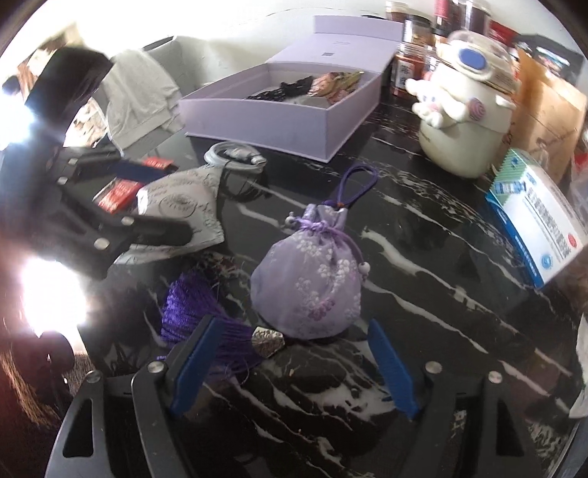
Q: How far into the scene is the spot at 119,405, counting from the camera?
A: approx. 5.2 cm
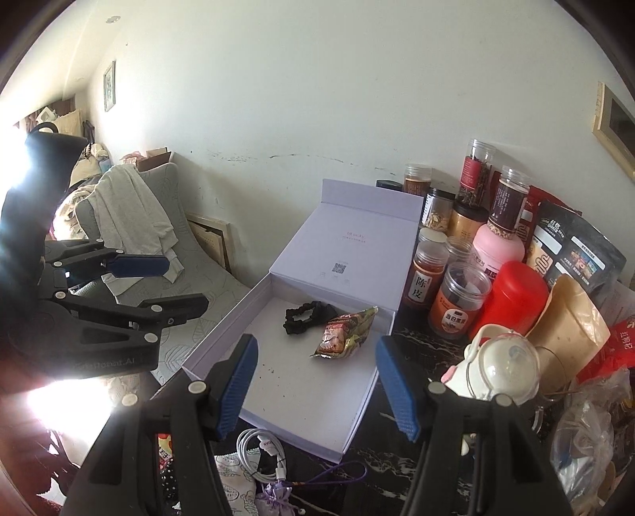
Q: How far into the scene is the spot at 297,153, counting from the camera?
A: approx. 60.8 cm
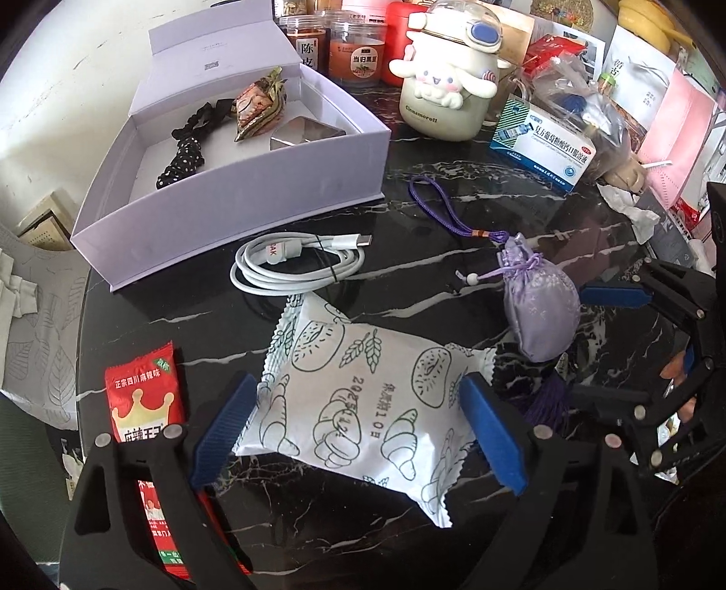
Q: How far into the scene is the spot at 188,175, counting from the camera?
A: approx. 18.9 cm
